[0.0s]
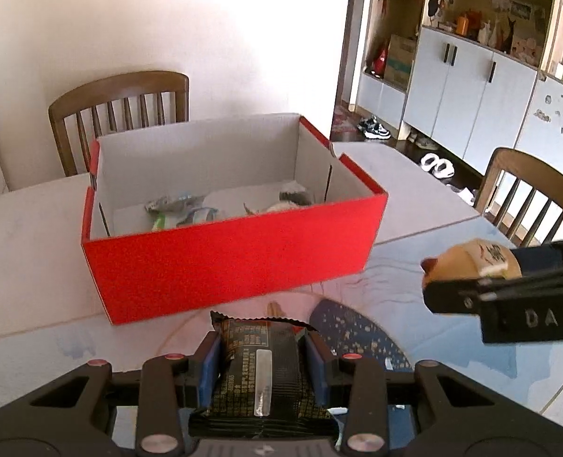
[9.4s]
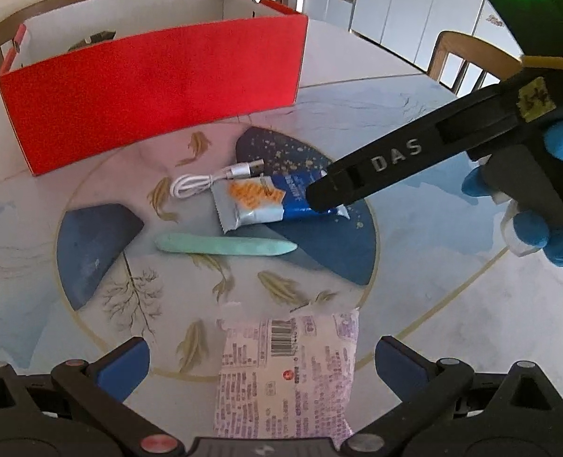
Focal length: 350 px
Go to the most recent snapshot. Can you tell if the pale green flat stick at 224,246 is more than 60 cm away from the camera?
No.
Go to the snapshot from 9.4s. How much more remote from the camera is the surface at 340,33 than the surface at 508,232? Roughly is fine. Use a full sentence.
Measured from the camera, the surface at 340,33 sits behind the surface at 508,232 by 42 cm.
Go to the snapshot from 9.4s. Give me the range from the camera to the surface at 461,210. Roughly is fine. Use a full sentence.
The distance from the camera to the surface at 461,210 is 30 cm.
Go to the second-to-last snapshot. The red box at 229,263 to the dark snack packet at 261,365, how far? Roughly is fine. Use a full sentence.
The direct distance between the red box at 229,263 and the dark snack packet at 261,365 works out to 19 cm.
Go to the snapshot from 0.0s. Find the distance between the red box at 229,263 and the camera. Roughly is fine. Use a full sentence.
Looking through the camera, the red box at 229,263 is about 30 cm away.
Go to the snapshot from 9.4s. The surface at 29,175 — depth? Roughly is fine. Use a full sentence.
Along the camera's viewing axis, the surface at 29,175 is 26 cm out.
